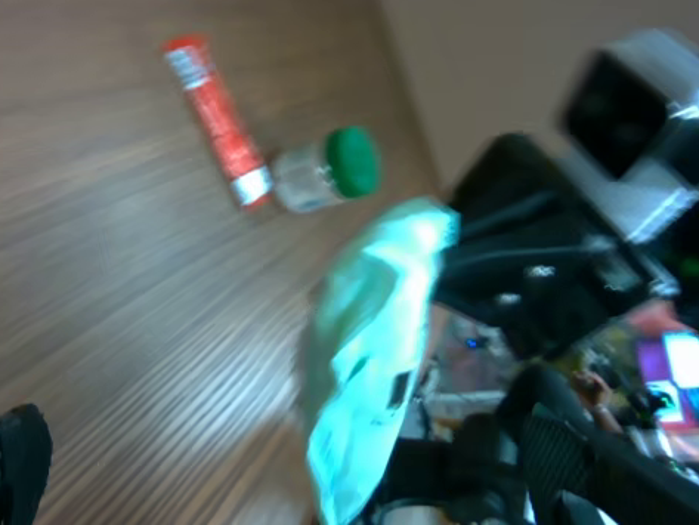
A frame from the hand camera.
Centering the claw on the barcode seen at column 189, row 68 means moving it 8.2 cm to the left and 4.0 cm up.
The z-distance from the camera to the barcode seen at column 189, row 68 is 39.7 cm.
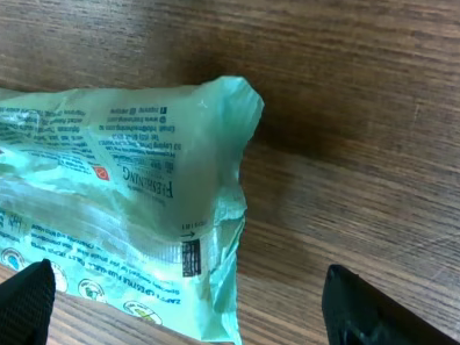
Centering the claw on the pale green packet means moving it 2.3 cm to the left and 2.3 cm up.
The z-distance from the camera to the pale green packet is 10.5 cm.
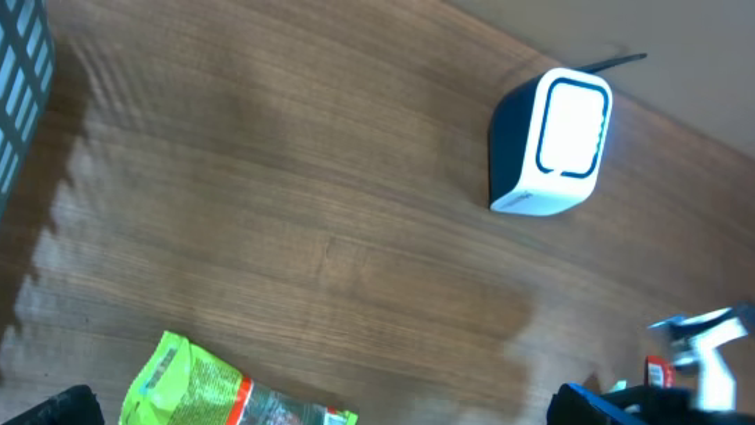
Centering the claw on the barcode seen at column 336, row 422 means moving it 0.7 cm to the right and 20.8 cm down.
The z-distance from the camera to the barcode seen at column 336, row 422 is 35.8 cm.
